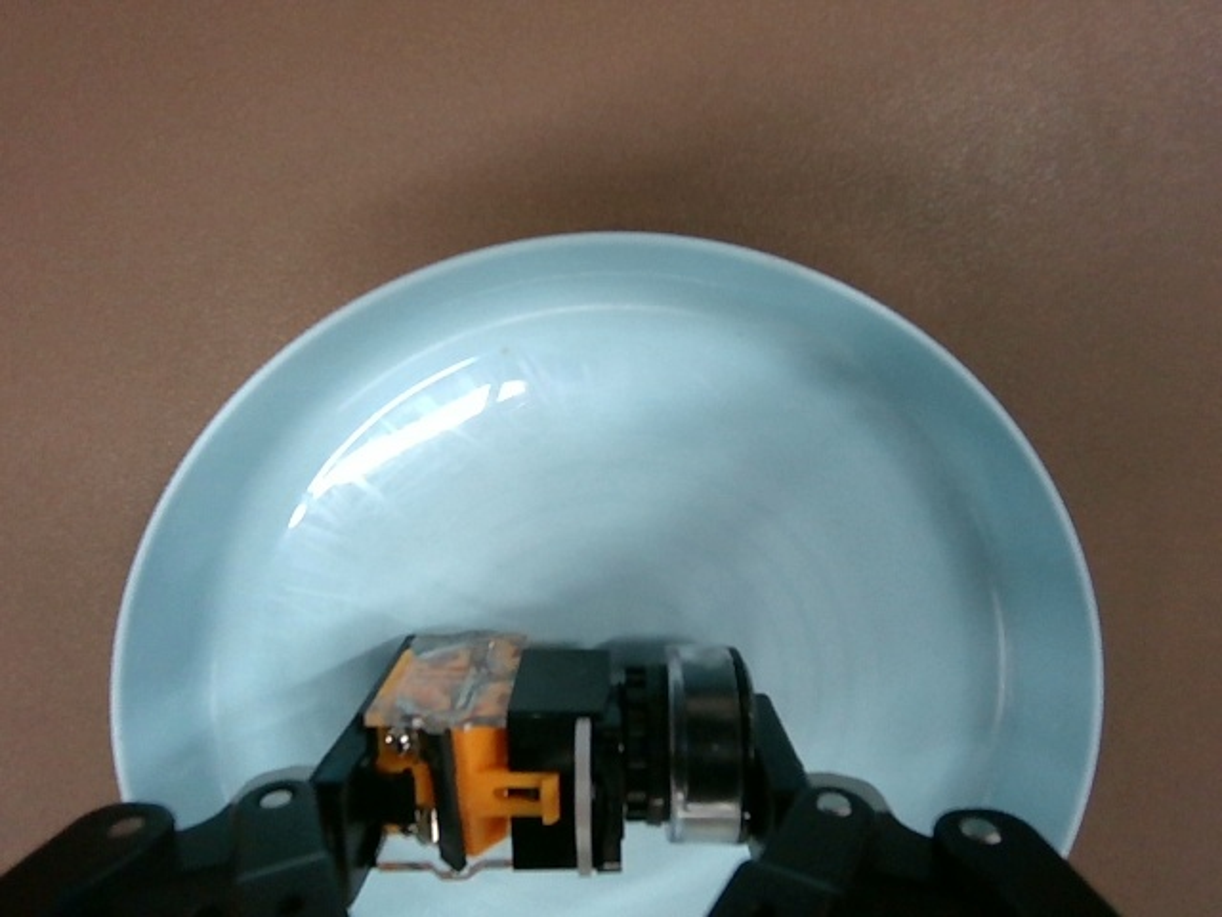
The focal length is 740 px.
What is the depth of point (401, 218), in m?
0.138
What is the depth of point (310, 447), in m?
0.134
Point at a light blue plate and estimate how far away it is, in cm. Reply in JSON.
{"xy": [566, 438], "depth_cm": 13.8}
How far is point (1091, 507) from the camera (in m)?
0.153
